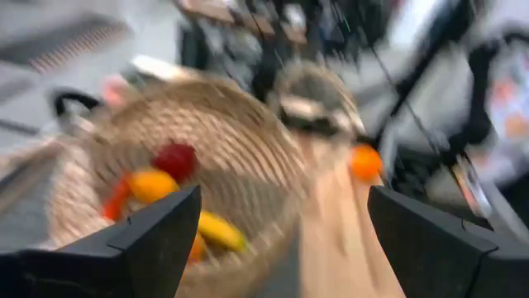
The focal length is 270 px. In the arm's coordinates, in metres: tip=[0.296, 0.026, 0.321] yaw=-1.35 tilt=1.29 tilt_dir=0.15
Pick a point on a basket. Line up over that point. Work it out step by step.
Basket: at (198, 165)
Going straight down, the gripper lands: below the picture
Offset right in the picture ≈ -0.082 m
Offset up in the picture ≈ 0.334 m
Picture right, in the arm's axes = (cos(yaw), sin(yaw)) = (cos(-1.35), sin(-1.35)) = (0.219, -0.976)
Picture up, in the arm's axes = (-sin(yaw), cos(yaw)) = (0.976, 0.219)
Move = offset right * picture right + offset up * picture up = -0.082 * (0.219, -0.976) + 0.334 * (0.976, 0.219) = (0.308, 0.153) m
New position = tip + move = (0.296, 0.026) + (0.308, 0.153) = (0.604, 0.179) m
Distance to move = sqrt(0.308^2 + 0.153^2) = 0.344 m
Lined up to begin with (within 0.02 m)? 0.344 >= 0.02, so no
